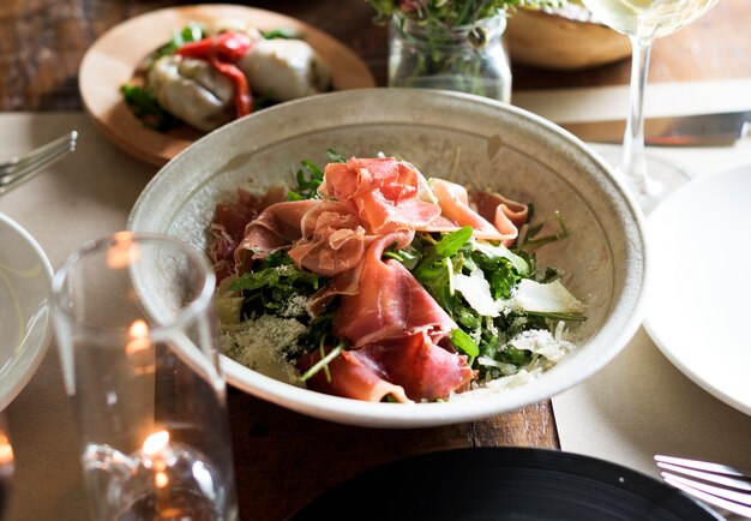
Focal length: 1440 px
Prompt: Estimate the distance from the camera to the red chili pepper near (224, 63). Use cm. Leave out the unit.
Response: 100.6

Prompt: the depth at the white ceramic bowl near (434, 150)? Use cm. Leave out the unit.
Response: 89.8

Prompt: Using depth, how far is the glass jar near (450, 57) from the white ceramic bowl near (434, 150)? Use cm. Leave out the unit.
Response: 8.2

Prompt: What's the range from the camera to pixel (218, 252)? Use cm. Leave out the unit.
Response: 84.1

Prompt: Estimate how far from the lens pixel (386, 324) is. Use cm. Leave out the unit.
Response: 76.2

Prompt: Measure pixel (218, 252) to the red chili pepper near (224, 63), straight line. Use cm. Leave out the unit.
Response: 21.3

